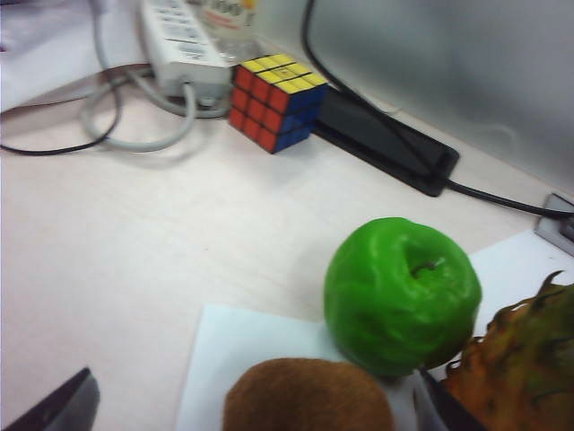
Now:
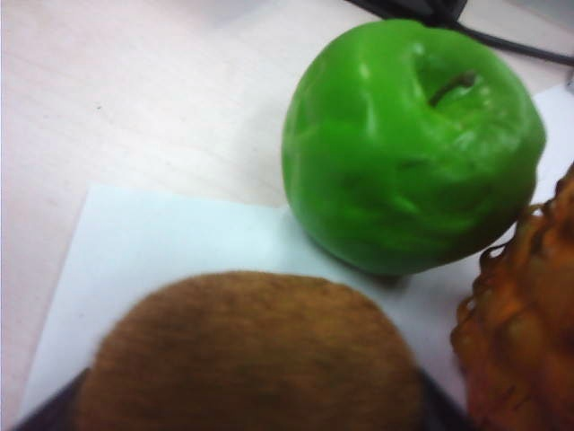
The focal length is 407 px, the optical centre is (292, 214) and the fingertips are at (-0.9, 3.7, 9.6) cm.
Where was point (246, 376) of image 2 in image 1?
[310, 422]
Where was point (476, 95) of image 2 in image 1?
[441, 269]
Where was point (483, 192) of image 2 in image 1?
[440, 330]
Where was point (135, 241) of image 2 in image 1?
[232, 343]
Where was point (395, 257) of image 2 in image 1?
[390, 365]
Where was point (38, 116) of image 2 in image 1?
[170, 254]
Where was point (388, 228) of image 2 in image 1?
[386, 347]
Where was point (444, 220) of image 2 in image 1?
[418, 345]
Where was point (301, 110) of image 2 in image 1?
[338, 271]
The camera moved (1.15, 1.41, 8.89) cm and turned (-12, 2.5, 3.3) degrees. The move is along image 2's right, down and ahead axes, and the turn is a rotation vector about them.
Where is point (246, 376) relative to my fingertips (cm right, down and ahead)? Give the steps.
Match in image 1: (310, 422)
Lens distortion: small
With the camera's turn undone = (310, 422) rotated by (12, -2.5, -3.3) degrees = (300, 323)
Parallax in x = 300 − 246 = 54 px
Pixels from centre = 300 − 292 = 8 px
Depth = (focal length × move right − pixels from centre × move ahead) / parallax = (407 × 1.15 − 8 × 8.89) / 54 = (468.05 − 71.12) / 54 = 396.93 / 54 = 7.4 cm
Right of the camera = (x − centre x) × depth / focal length = (246 − 292) × 7.4 / 407 = -0.8 cm
Down from the camera = (y − centre y) × depth / focal length = (376 − 214) × 7.4 / 407 = 2.9 cm
From the fingertips = (right, down, depth) − fingertips = (-0.8, 2.9, 7.4) − (-0.9, 3.7, 9.6) = (0.1, -0.8, -2.2) cm
Is that point where the fingertips would close? no
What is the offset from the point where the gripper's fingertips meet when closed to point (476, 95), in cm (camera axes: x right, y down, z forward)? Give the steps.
Match in image 1: (441, 269)
Lens distortion: small
With the camera's turn undone = (441, 269) rotated by (12, -2.5, -3.3) degrees = (421, 175)
Parallax in y = 175 − 95 = 80 px
Pixels from centre = 175 − 214 = -39 px
Depth = (focal length × move down − pixels from centre × move ahead) / parallax = (407 × 1.41 − (-39) × 8.89) / 80 = (573.87 − (-346.71)) / 80 = 920.58 / 80 = 11.5 cm
Right of the camera = (x − centre x) × depth / focal length = (476 − 292) × 11.5 / 407 = 5.2 cm
Down from the camera = (y − centre y) × depth / focal length = (95 − 214) × 11.5 / 407 = -3.4 cm
From the fingertips = (right, down, depth) − fingertips = (5.2, -3.4, 11.5) − (-0.9, 3.7, 9.6) = (6.1, -7.1, 1.9) cm
Is that point where the fingertips would close? no
